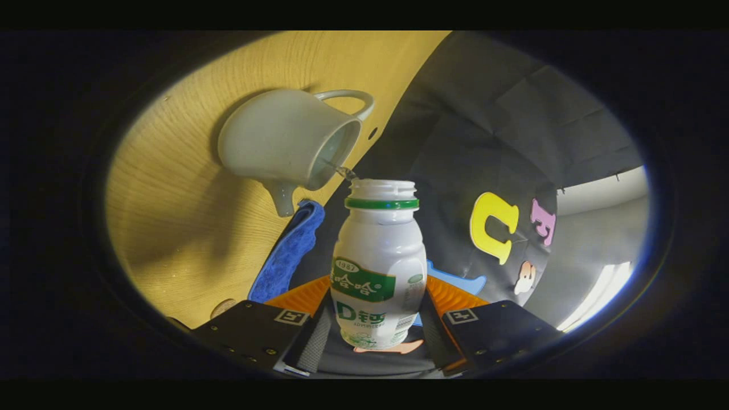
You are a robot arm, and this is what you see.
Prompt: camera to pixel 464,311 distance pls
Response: Roughly 2.7 in.

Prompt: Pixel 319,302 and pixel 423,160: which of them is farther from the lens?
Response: Pixel 423,160.

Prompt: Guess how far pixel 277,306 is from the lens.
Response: Roughly 3.2 in.

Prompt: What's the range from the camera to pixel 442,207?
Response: Roughly 23.8 in.

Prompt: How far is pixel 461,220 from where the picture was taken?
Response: Roughly 23.4 in.

